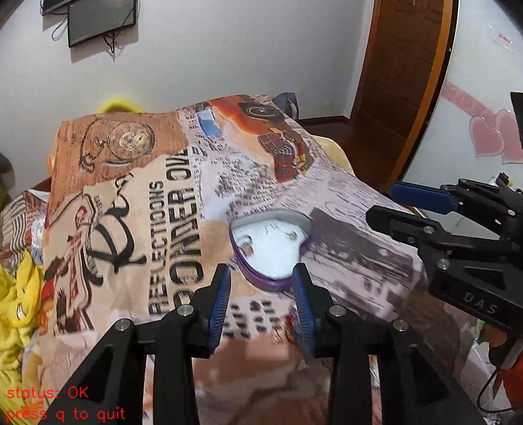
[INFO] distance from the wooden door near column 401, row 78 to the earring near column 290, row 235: 75 in
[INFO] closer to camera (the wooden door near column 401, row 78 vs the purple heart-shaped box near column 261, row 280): the purple heart-shaped box
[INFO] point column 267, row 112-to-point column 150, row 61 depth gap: 9 in
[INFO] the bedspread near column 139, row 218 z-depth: 10 in
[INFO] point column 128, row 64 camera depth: 32 in
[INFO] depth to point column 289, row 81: 57 in
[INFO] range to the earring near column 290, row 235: 10 in
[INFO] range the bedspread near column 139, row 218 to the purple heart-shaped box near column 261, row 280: 7 in
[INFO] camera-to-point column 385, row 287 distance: 8 in
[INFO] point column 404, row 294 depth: 8 in
